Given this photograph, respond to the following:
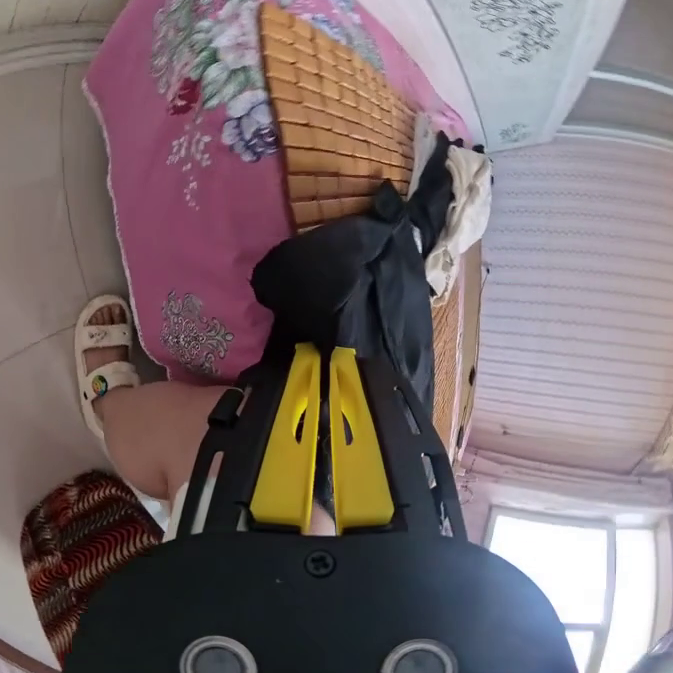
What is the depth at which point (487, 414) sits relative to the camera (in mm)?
2366

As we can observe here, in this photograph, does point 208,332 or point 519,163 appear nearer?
point 208,332

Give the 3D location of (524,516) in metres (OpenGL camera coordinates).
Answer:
(1.803, -1.696, -1.996)

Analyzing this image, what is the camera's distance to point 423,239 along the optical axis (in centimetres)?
47.1

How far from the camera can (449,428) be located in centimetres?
122.9

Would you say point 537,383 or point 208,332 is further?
point 537,383

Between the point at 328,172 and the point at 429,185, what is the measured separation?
26.4 cm

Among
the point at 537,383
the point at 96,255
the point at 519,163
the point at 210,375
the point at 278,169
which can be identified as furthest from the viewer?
the point at 537,383

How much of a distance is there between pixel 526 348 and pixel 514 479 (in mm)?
1306

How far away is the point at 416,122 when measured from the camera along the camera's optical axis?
491mm

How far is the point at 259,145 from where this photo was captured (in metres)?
0.208

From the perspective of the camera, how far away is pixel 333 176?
0.276 m

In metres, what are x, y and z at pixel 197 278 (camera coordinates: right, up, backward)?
(-0.149, 0.063, -0.278)

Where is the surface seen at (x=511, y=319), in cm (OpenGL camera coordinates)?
(134.1, 13.5, -192.3)

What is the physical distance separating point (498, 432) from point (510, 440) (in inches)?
6.50

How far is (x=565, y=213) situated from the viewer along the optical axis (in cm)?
143.4

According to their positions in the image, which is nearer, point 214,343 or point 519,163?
point 214,343

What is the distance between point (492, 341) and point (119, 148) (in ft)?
7.881

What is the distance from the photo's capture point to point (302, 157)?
9.16 inches

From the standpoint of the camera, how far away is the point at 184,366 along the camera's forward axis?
348 mm

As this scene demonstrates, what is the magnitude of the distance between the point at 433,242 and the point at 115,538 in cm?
78.7

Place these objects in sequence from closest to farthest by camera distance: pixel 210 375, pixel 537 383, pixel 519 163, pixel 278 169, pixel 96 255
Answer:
pixel 278 169
pixel 210 375
pixel 96 255
pixel 519 163
pixel 537 383
